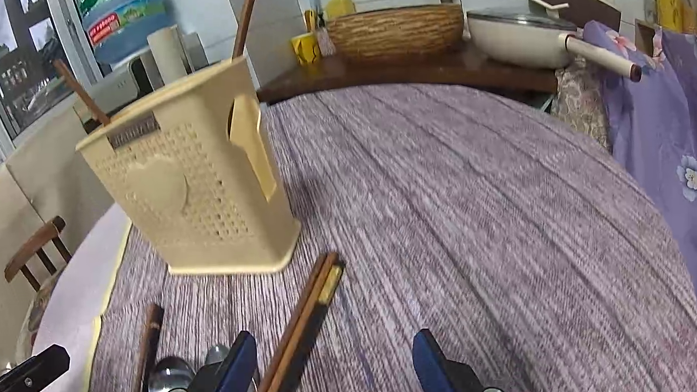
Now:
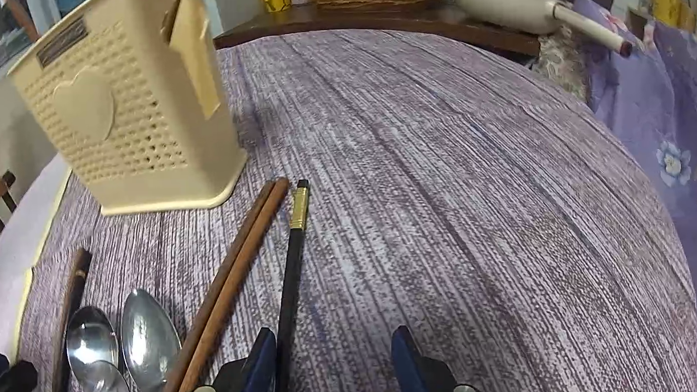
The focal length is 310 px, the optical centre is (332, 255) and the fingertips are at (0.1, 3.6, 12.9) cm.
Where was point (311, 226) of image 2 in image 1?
[359, 291]
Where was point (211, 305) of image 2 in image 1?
[279, 357]
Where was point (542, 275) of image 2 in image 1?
[549, 322]
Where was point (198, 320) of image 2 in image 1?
[269, 370]
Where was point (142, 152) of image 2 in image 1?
[212, 227]
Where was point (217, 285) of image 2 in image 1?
[284, 341]
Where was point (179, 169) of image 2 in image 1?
[245, 241]
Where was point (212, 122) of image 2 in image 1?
[272, 203]
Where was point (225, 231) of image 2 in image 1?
[287, 294]
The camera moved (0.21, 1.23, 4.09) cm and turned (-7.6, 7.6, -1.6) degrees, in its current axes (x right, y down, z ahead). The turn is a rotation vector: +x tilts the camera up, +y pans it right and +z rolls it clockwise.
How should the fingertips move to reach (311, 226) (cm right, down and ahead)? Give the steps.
Same point in image 1: (359, 291)
Lens distortion: small
Without the rotation = (359, 291) rotated by (7.6, -7.6, 1.6) degrees = (317, 250)
Shift in y = 250 - 226 = 24 px
Pixels from centre = 250 - 255 = -5 px
Depth = (focal length · move down - pixels from centre · move ahead) / shift = (310 · 1.23 - (-5) · 4.09) / 24 = (381.3 - (-20.45)) / 24 = 401.75 / 24 = 16.7 cm
Right of the camera = (x - centre x) · depth / focal length = (311 - 332) · 16.7 / 310 = -1.1 cm
Down from the camera = (y - centre y) · depth / focal length = (226 - 255) · 16.7 / 310 = -1.6 cm
Offset = (right, down, depth) - fingertips = (-1.1, -1.6, 16.7) - (0.1, 3.6, 12.9) = (-1.2, -5.2, 3.8) cm
Would the fingertips close on that exact spot? no
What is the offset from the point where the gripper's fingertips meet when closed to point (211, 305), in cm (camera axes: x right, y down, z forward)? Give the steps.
Same point in image 1: (279, 357)
Lens distortion: too large to triangulate
Depth ≈ 14.0 cm
Right of the camera ≈ -5.8 cm
Down from the camera ≈ 2.4 cm
Offset = (right, down, depth) - fingertips = (-5.8, 2.4, 14.0) - (0.1, 3.6, 12.9) = (-5.9, -1.2, 1.1) cm
Would the fingertips close on that exact spot? no
